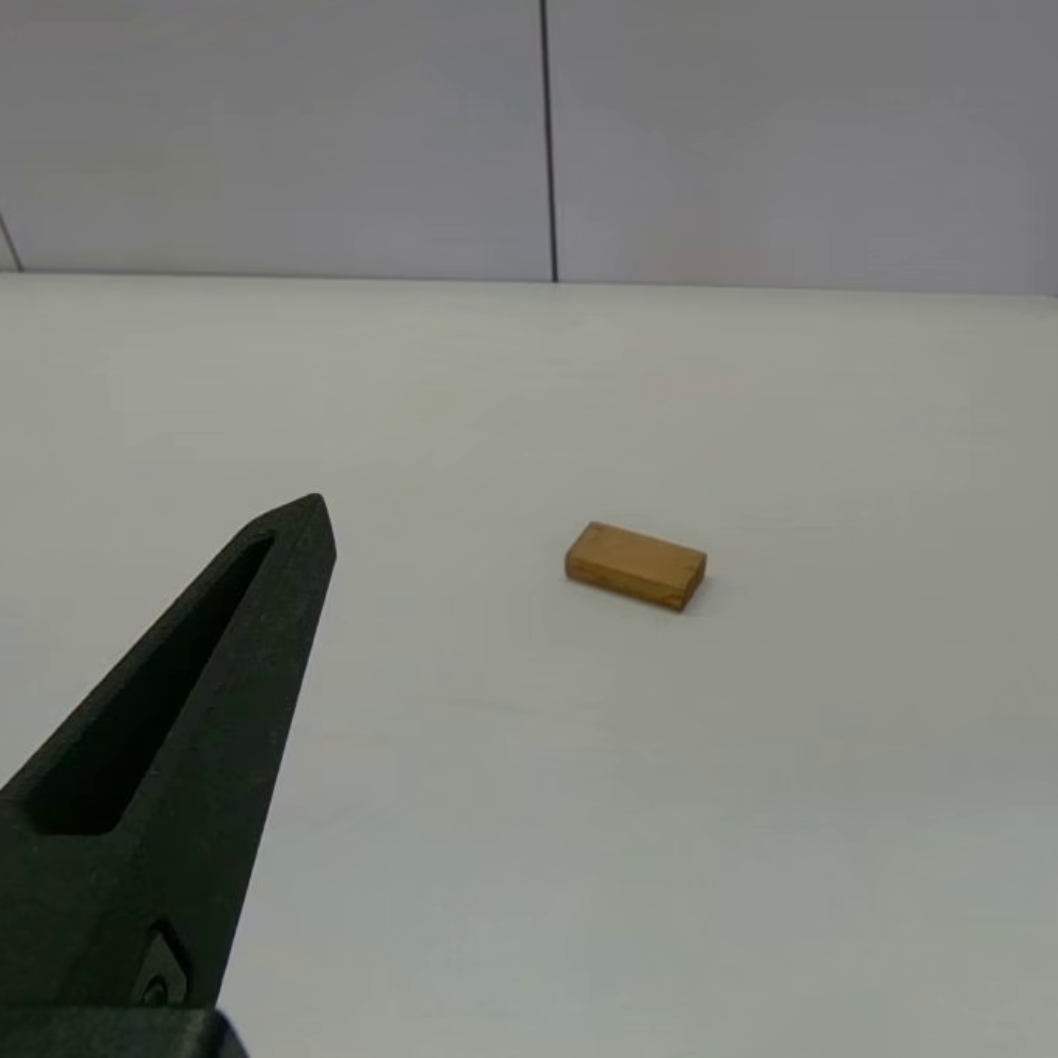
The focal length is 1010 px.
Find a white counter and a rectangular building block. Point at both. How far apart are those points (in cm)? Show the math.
White counter: at (590, 869), depth: about 34.4 cm
Rectangular building block: at (633, 567), depth: about 44.6 cm
Difference across the image: about 10.5 cm
Depth difference = 44.6 - 34.4 = 10.2 cm
Total distance = sqrt(difference across the image^2 + depth difference^2) = sqrt(10.5^2 + 10.2^2) = 14.6 cm
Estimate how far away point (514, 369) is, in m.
0.620
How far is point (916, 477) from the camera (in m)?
0.525
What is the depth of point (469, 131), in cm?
64.7
